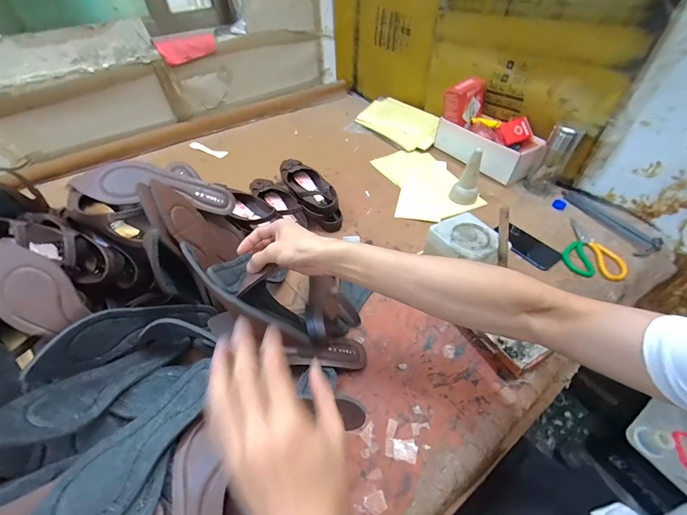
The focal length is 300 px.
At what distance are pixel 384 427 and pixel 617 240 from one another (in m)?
0.71

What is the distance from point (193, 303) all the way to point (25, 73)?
0.88 meters

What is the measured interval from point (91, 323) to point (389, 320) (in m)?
0.46

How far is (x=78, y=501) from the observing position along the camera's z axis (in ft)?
1.08

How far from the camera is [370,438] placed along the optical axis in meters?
0.43

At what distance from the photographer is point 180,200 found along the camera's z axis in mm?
502

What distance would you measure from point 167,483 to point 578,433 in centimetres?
134.8

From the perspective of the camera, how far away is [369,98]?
136.6cm

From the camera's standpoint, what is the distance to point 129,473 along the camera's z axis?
1.171 ft

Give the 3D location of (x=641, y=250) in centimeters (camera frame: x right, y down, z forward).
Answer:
(67.8, -1.6, 67.1)

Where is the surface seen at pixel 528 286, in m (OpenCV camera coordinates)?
(0.207, 0.033, 0.331)

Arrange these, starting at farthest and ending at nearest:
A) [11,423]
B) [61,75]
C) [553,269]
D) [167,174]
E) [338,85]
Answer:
[338,85], [61,75], [553,269], [167,174], [11,423]

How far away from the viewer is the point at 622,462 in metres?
0.79

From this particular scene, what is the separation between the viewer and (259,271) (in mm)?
413

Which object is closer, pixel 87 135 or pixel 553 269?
pixel 553 269

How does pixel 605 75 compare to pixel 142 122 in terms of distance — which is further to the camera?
pixel 142 122

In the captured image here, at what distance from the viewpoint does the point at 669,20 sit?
0.59 meters

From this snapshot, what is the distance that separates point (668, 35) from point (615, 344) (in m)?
0.74

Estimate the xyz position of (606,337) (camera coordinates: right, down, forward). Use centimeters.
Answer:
(25.0, 7.6, 28.1)

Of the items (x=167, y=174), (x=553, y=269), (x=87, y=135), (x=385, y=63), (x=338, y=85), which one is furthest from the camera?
(x=338, y=85)

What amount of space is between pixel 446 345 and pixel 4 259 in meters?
0.68

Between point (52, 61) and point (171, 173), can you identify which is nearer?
point (171, 173)

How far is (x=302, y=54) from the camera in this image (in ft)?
3.99
